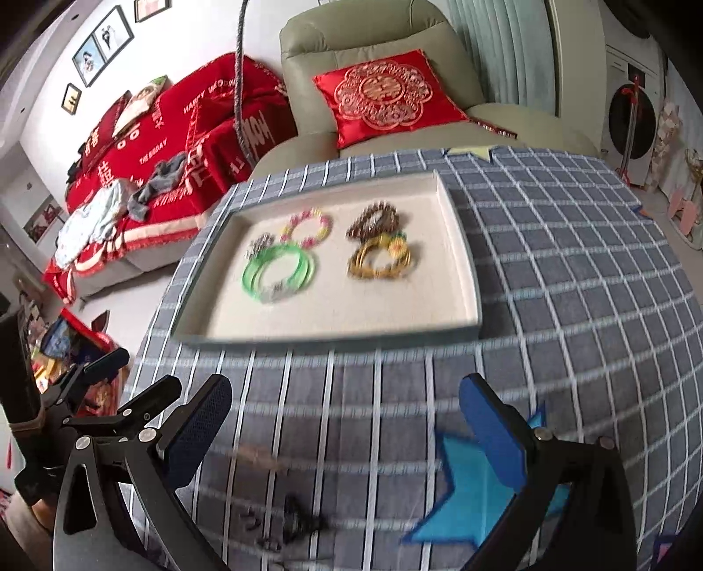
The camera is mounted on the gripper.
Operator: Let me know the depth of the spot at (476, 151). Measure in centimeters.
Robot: 35.1 centimeters
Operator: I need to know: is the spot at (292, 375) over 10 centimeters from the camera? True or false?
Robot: true
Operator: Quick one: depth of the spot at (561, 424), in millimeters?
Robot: 132 millimeters
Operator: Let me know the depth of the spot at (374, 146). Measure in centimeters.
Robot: 65.3 centimeters
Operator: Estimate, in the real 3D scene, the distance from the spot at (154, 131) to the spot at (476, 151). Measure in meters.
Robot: 1.783 meters
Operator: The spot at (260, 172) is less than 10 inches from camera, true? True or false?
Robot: false
